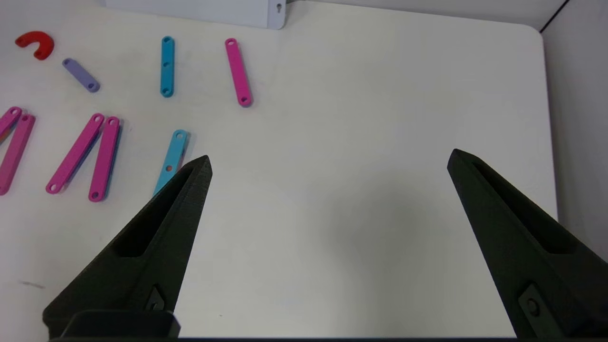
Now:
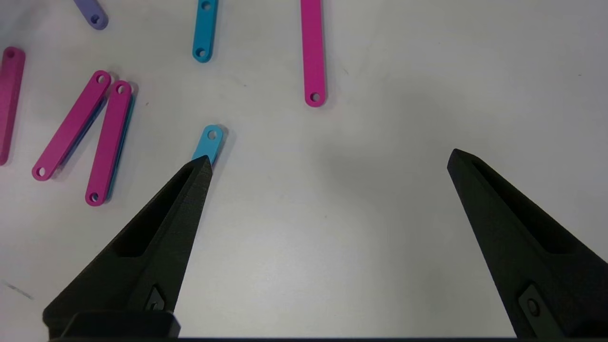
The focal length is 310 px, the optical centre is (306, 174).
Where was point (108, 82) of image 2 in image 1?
[102, 120]
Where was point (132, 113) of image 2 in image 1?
[120, 137]
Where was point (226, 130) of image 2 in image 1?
[189, 133]
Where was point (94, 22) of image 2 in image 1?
[90, 87]
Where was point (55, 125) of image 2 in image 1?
[62, 157]
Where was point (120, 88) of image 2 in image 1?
[111, 121]
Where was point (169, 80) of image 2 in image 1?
[145, 112]
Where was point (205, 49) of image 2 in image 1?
[169, 88]
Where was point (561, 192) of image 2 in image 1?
[416, 122]
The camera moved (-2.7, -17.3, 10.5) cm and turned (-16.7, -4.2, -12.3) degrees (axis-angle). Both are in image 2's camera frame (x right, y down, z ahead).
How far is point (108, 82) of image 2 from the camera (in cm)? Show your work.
Same point in image 1: (102, 120)
Lens distortion: small
Corrected for the turn = (102, 120) rotated by (16.7, 4.2, 12.3) degrees = (138, -21)
Disparity in y = -21 - 82 = -103 px
Pixels from centre = -21 - 174 = -195 px
Depth = (focal length * move down - pixels from centre * move ahead) / disparity = (310 * (-17.3) - (-195) * 10.5) / (-103) = (-5363 - (-2047.5)) / (-103) = -3315.5 / (-103) = 32.2 cm
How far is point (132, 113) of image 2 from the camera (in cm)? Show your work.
Same point in image 1: (120, 137)
Lens distortion: small
Corrected for the turn = (120, 137) rotated by (16.7, 4.2, 12.3) degrees = (156, 3)
Disparity in y = 3 - 113 = -110 px
Pixels from centre = 3 - 174 = -171 px
Depth = (focal length * move down - pixels from centre * move ahead) / disparity = (310 * (-17.3) - (-171) * 10.5) / (-110) = (-5363 - (-1795.5)) / (-110) = -3567.5 / (-110) = 32.4 cm
